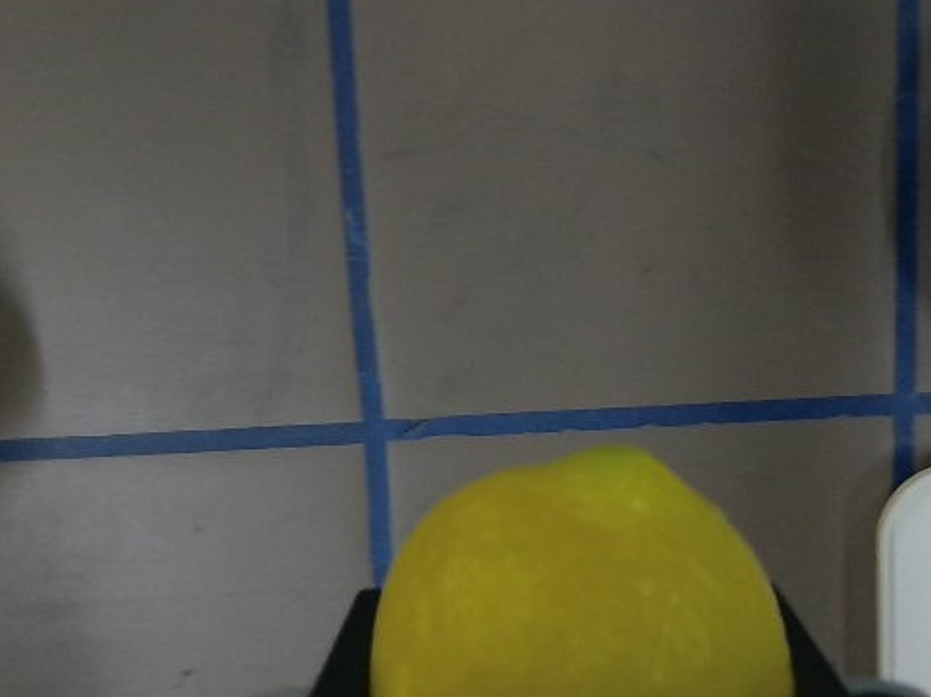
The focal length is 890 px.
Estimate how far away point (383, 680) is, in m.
0.12
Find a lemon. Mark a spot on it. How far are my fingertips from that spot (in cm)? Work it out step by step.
Where the fingertips would meet: at (562, 629), depth ≈ 16.0 cm
Lemon: at (579, 616), depth ≈ 11.7 cm
Ahead = object depth - fingertip depth = 11.7 - 16.0 = -4.3 cm
Right of the fingertips ≈ -0.1 cm
Down from the fingertips ≈ -1.7 cm
Total distance = sqrt(ahead^2 + right^2 + down^2) = sqrt((-4.3)^2 + (-0.1)^2 + (-1.7)^2) = 4.6 cm
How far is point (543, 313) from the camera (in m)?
0.39
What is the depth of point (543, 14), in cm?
36.7
